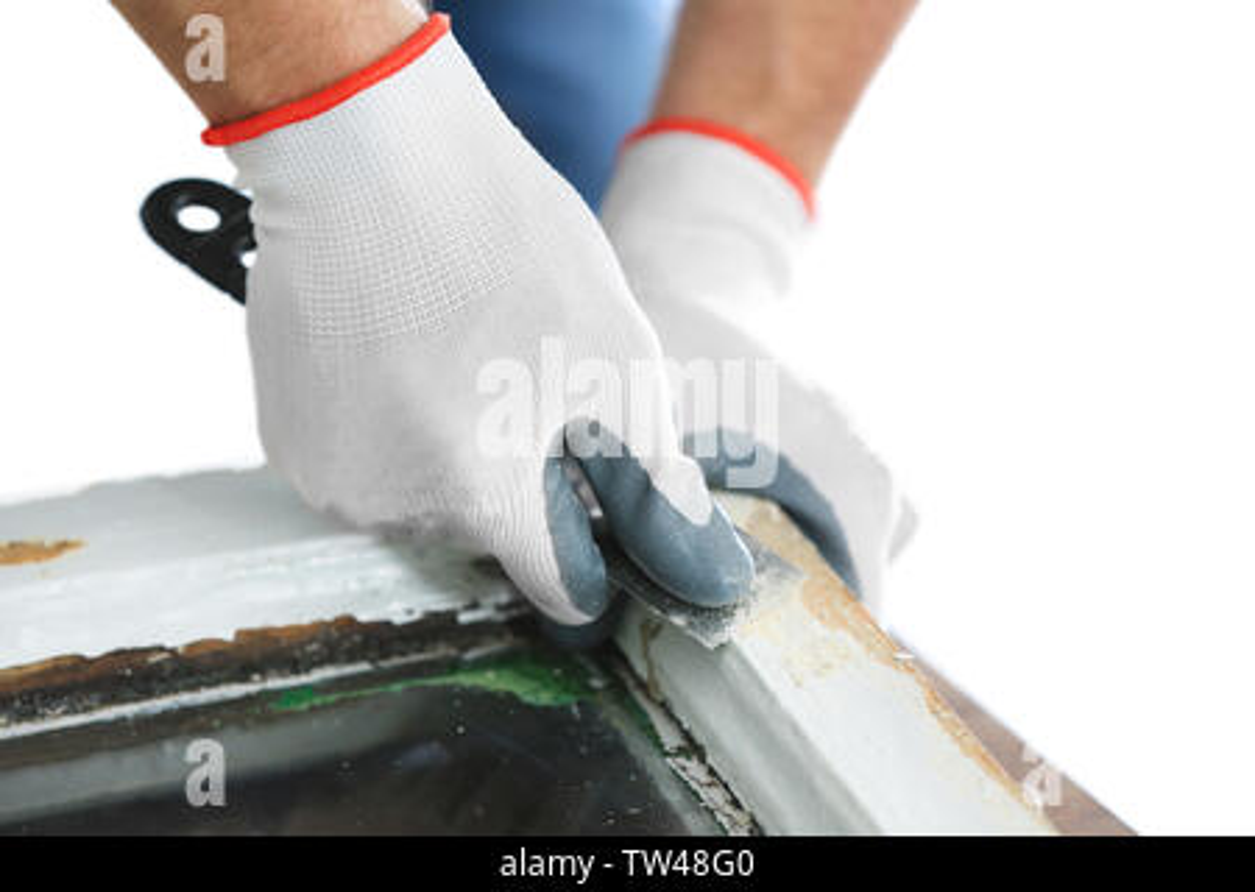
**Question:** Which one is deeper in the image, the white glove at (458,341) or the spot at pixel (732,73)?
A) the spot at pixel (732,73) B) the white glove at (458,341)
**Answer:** A

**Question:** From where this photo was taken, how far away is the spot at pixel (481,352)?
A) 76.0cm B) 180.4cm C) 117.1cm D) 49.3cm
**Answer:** D

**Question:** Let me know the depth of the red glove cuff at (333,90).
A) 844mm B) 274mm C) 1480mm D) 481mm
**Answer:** D

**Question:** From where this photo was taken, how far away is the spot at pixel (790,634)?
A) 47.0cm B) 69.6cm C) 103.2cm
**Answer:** A

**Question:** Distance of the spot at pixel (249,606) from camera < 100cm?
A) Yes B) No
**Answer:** A

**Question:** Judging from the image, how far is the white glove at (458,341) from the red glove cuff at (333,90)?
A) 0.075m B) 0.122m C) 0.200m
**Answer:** A

